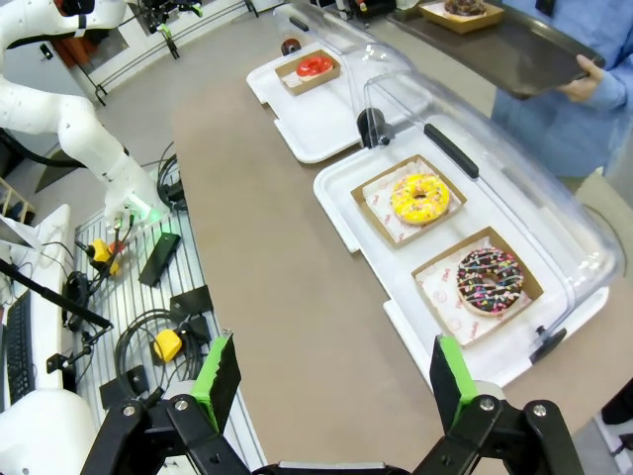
The sprinkled donut at 490,280 and the point at 134,69: which is further from the camera?
Options: the sprinkled donut at 490,280 | the point at 134,69
the point at 134,69
I'm wondering how far the sprinkled donut at 490,280 is from the point at 22,311.
Options: 1.220 m | 4.796 m | 2.419 m
1.220 m
Tell me how far it is between the point at 389,401 and the point at 192,325.
Options: 0.468 m | 0.230 m
0.468 m
Is the point at 140,62 nearer to the camera than the point at 288,44, or the other way round?
Options: the point at 140,62 | the point at 288,44
the point at 288,44
I want the one farther from the camera, the point at 192,325 or the point at 122,66.
Options: the point at 192,325 | the point at 122,66
the point at 122,66
Between the point at 288,44 and the point at 122,66, what's the distance?
Options: 1.750 m | 2.585 m | 3.819 m
3.819 m
